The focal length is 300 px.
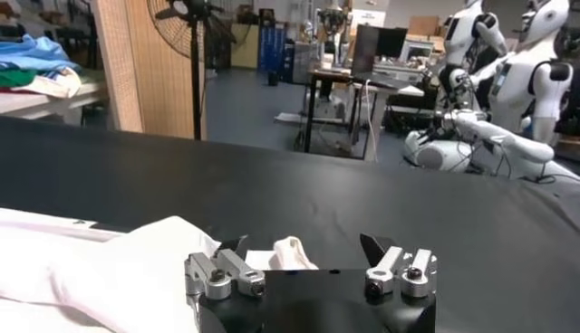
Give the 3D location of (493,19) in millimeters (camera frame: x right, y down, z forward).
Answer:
(1444, -1087, 2110)

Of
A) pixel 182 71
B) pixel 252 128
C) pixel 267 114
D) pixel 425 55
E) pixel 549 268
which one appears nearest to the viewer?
pixel 549 268

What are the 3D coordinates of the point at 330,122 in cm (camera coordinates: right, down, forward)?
(47.3, -59.6, 363.6)

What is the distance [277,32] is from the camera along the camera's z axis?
22.065 feet

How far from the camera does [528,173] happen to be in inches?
58.11

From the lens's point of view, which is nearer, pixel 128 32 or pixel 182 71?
pixel 128 32

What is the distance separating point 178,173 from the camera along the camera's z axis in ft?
1.588

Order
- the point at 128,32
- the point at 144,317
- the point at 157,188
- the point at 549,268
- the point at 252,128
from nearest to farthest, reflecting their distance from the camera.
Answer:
the point at 144,317, the point at 549,268, the point at 157,188, the point at 128,32, the point at 252,128

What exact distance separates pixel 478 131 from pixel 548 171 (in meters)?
0.517

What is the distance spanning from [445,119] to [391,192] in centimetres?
112.7

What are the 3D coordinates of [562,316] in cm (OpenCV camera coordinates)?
(26.4, 14.1, 28.9)

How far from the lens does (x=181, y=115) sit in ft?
6.567

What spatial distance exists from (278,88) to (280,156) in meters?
5.244

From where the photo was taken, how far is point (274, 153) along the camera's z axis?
1.931 feet

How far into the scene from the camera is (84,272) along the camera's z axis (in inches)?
10.05

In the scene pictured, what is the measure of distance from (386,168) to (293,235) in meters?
0.277

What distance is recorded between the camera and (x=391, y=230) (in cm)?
39.1

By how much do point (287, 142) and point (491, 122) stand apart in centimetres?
181.9

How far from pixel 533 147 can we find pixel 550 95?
9.05 inches

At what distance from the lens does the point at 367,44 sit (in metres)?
1.713

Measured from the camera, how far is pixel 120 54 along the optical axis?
1.162m

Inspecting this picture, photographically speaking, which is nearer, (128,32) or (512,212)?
(512,212)

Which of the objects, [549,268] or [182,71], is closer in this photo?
[549,268]
